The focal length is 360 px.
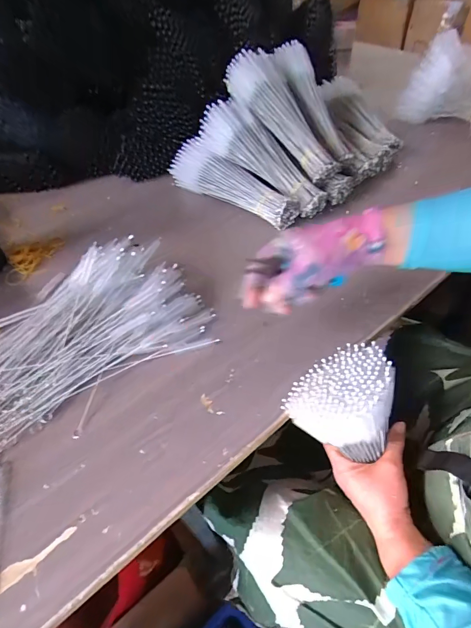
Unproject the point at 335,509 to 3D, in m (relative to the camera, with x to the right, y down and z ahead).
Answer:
(0.115, 0.226, 0.390)

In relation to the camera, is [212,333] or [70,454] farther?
[212,333]

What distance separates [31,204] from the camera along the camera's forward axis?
70.8 cm

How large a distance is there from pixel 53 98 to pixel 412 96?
0.704 meters

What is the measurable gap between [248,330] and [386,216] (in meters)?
0.204

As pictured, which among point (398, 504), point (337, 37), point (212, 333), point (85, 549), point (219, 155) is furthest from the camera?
point (337, 37)

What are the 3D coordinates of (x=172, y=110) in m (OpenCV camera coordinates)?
(-0.114, -0.376, 0.730)

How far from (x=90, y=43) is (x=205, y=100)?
220mm

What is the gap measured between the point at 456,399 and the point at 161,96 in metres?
0.707

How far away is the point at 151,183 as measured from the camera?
0.737 m

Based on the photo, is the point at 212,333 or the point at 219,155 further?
the point at 219,155

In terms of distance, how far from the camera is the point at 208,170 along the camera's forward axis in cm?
65.6

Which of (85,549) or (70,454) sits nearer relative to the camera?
(85,549)

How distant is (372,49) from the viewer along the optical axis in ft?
4.148

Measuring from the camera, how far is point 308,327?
46.0 cm

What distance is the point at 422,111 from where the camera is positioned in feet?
2.683

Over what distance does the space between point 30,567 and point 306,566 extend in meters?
0.256

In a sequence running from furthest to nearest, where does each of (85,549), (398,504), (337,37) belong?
1. (337,37)
2. (398,504)
3. (85,549)

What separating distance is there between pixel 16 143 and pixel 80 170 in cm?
11.4

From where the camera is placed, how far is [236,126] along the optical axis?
0.654 m

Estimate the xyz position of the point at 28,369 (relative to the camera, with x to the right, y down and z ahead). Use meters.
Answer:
(-0.234, 0.065, 0.420)

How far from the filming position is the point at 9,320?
1.574 feet

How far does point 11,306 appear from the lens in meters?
0.516
